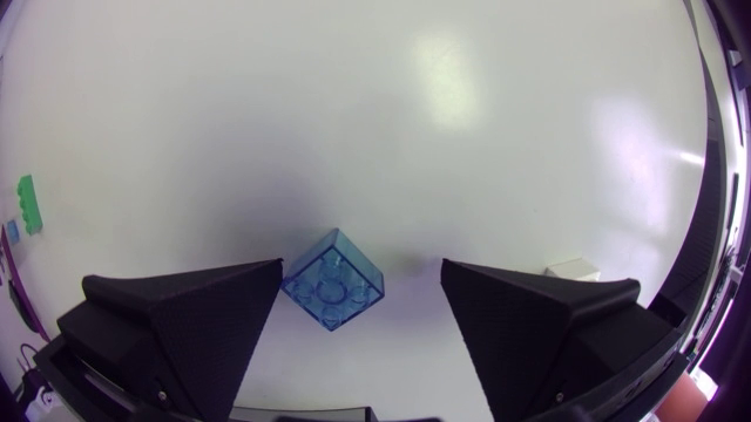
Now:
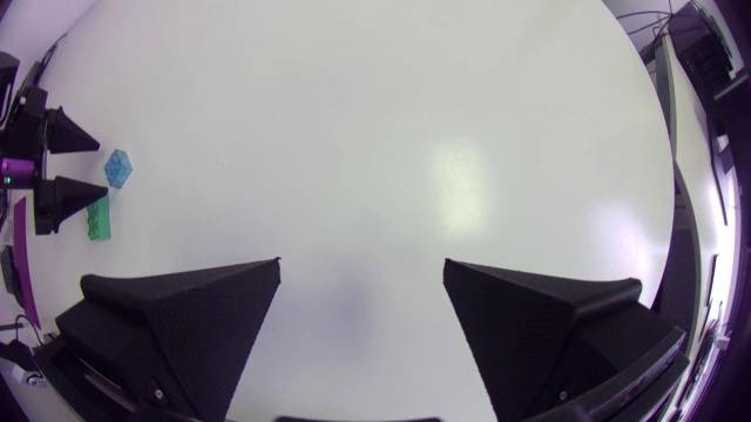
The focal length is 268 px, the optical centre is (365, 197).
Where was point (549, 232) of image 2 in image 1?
[569, 82]
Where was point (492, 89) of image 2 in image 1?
out of view
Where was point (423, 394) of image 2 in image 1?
[384, 364]
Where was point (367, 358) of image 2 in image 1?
[281, 318]
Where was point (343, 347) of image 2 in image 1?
hidden
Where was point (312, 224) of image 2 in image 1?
[158, 125]
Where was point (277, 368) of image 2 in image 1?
hidden
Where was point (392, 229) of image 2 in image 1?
[262, 94]
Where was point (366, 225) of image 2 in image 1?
[222, 100]
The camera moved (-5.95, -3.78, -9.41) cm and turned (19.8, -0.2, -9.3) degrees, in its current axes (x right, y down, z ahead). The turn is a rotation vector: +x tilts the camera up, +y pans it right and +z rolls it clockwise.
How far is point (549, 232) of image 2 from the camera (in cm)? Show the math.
Match in image 1: (569, 82)
Lens distortion: too large to triangulate
Depth by eye ~ 20.3 cm
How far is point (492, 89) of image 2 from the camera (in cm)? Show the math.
Match in image 1: out of view, so can't triangulate
Depth by eye ~ 21.9 cm
